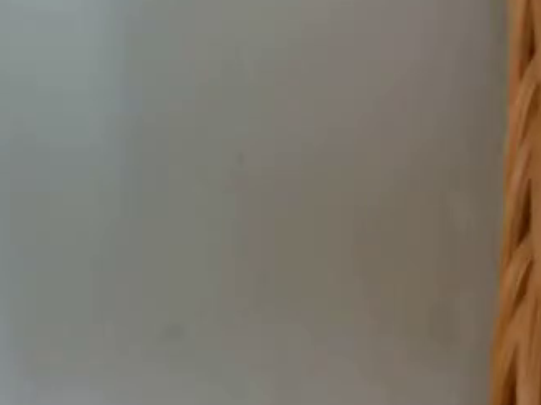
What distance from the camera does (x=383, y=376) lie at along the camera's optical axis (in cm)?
16.6

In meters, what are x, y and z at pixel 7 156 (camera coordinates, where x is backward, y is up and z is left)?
(-0.149, 0.007, 0.039)

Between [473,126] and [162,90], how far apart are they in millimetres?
51

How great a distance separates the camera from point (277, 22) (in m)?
0.160

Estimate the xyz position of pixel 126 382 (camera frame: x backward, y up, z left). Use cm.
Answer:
(-15.4, -2.8, 2.2)

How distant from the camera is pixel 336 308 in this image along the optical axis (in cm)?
16.4

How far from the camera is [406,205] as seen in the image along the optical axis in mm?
166

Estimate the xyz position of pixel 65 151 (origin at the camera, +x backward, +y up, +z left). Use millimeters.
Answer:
(-151, 8, 31)

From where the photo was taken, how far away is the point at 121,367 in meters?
0.154

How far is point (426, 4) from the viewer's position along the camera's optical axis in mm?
167

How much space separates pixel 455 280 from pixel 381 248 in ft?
0.045

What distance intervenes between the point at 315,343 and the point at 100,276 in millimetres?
36

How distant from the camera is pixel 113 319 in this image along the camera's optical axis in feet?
0.504

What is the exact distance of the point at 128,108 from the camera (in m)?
0.154

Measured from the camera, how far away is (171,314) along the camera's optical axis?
0.512 feet

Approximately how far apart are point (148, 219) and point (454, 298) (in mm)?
52

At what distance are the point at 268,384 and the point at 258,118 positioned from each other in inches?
1.66
